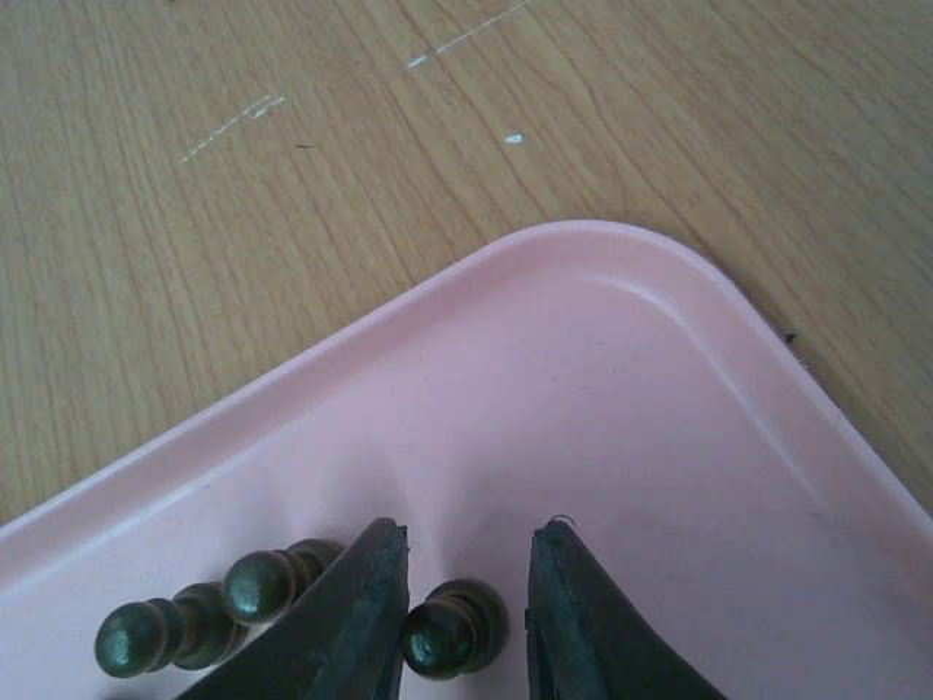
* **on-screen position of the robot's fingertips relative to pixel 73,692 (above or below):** Above
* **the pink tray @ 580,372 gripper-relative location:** Right 21mm / up 17mm / forward 31mm
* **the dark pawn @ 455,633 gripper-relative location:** Left 3mm / down 3mm / back 13mm
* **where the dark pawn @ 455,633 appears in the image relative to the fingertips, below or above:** Below
